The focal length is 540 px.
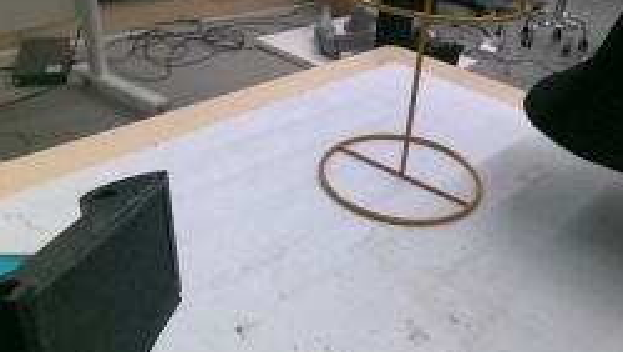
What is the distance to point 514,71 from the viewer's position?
2758mm

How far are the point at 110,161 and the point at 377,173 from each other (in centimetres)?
25.4

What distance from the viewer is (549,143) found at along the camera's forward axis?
0.610 meters

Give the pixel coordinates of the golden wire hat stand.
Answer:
(414, 68)

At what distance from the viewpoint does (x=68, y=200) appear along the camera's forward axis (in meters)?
0.474

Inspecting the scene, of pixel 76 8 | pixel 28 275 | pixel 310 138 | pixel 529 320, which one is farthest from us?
pixel 76 8

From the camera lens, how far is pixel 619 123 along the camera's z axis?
38.5 centimetres

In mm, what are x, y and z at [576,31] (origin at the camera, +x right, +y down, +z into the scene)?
(1716, -935, 3325)

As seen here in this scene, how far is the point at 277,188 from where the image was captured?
50.4cm

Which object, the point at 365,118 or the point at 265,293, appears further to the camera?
the point at 365,118

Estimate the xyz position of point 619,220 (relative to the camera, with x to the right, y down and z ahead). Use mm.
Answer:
(292, 43, 485)

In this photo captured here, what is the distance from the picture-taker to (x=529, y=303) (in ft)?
1.274

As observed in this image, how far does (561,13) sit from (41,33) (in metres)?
2.896

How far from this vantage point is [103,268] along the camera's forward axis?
2.88 inches

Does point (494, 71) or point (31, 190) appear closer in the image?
point (31, 190)

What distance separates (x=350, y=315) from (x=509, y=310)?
0.117 metres

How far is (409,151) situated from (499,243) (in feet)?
0.530

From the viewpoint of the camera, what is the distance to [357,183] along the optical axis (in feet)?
1.689
